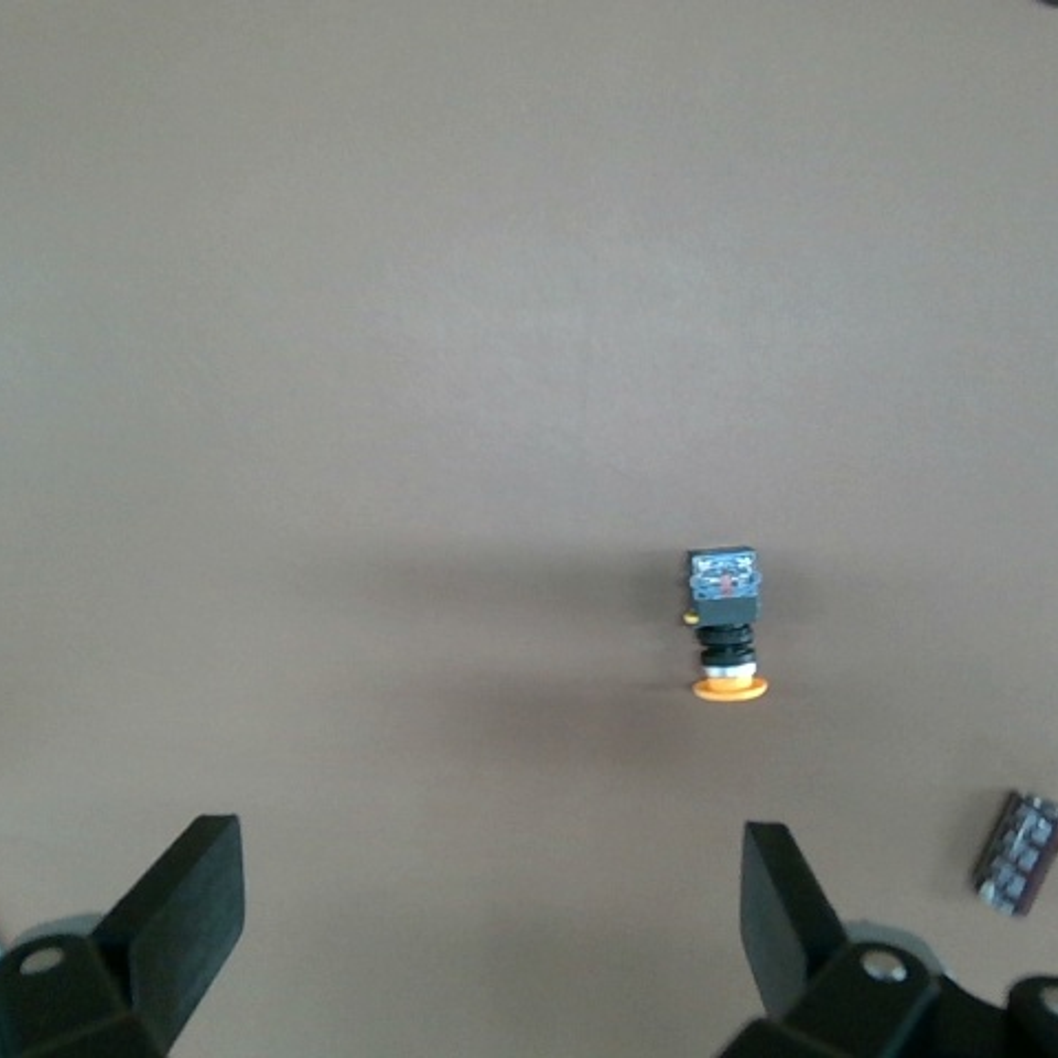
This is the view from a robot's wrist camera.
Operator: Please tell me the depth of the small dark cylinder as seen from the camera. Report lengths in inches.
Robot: 17.9 in
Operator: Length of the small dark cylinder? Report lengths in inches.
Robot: 2.6 in
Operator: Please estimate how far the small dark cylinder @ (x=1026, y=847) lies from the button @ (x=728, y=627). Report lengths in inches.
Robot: 7.9 in
